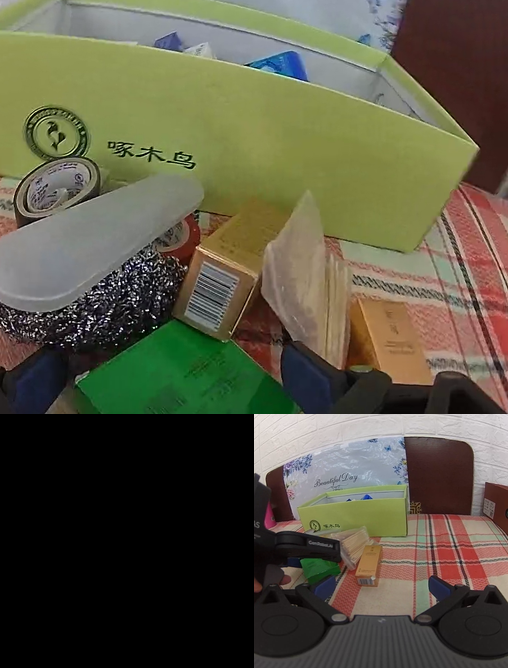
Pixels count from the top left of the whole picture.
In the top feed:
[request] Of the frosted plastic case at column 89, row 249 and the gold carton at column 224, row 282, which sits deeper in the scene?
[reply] That would be the gold carton.
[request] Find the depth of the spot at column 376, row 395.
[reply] Maybe 88 mm.
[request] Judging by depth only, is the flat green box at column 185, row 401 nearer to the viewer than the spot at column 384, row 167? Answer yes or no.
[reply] Yes
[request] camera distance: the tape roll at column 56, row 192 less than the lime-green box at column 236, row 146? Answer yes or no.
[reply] Yes
